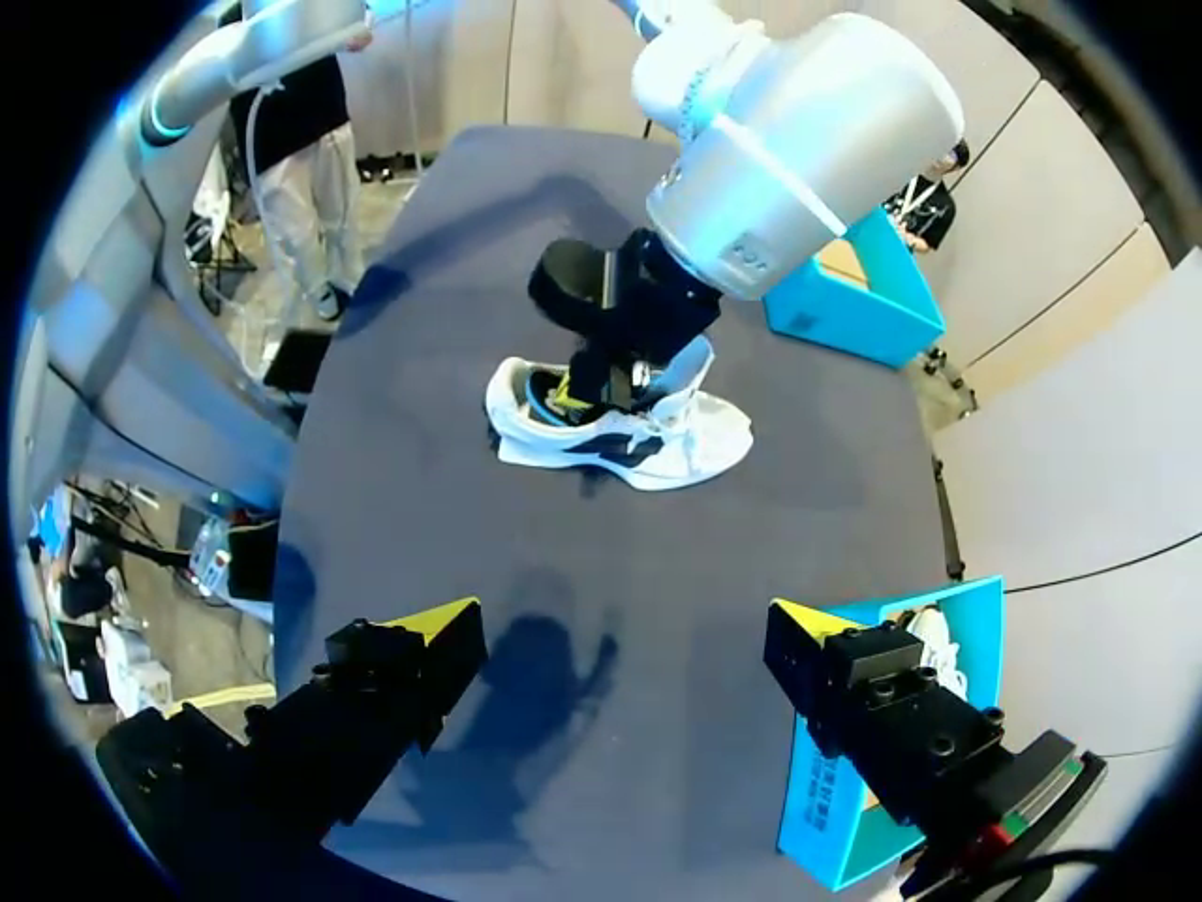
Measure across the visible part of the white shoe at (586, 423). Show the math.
Actual size ≈ 26.2 cm
Opposite edges: (496, 434), (737, 407)
Size in pixels = sqrt((737 - 496)^2 + (434 - 407)^2) = 243 px
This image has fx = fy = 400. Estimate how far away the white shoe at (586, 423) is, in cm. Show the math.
Distance = focal length * actual size / size in pixels = 400 * 26.2 / 243 = 43.1 cm
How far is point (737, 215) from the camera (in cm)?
16.3
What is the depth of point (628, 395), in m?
0.272
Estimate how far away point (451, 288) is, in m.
0.482
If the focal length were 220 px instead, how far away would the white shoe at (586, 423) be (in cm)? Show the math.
Distance = focal length * actual size / size in pixels = 220 * 26.2 / 243 = 23.7 cm
